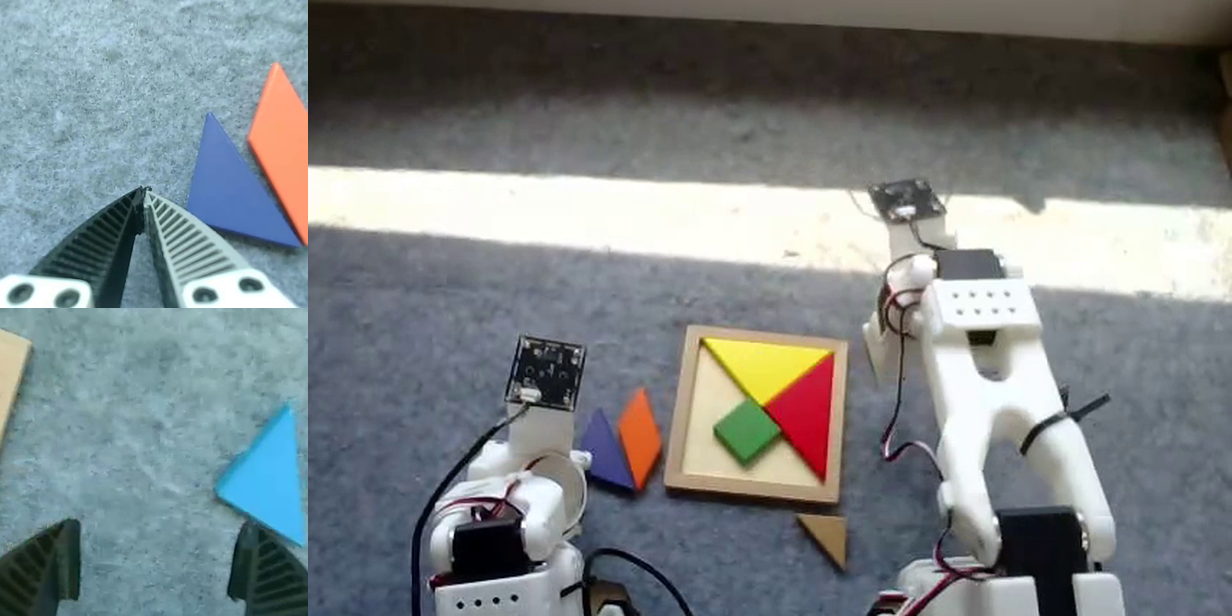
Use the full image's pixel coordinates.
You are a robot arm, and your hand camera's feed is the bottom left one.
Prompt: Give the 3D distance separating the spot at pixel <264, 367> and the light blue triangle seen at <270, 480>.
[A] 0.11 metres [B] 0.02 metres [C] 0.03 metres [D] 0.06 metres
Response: [C] 0.03 metres

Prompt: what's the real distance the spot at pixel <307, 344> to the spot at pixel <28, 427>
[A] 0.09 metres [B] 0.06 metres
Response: [A] 0.09 metres

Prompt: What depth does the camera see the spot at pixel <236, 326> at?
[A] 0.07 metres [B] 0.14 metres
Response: [B] 0.14 metres

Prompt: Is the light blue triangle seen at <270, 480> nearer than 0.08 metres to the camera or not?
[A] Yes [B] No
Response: [B] No

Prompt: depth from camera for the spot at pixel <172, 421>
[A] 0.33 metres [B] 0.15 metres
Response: [B] 0.15 metres

